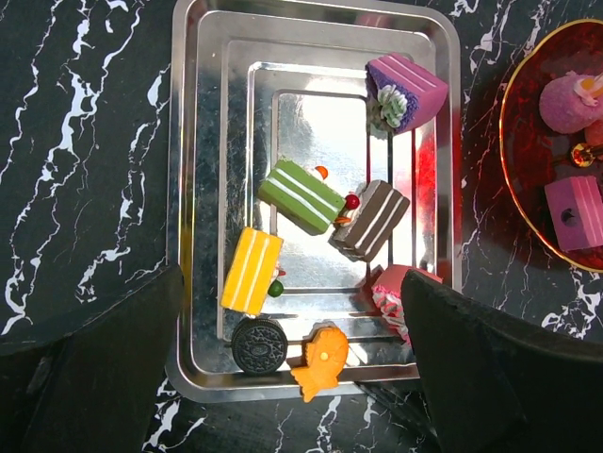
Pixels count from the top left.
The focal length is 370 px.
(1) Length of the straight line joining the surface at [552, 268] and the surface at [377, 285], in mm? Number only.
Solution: 194
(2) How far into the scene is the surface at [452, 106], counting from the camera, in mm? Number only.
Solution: 339
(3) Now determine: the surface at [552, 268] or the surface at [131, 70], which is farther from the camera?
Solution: surface at [552, 268]
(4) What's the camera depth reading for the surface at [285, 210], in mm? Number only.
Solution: 303
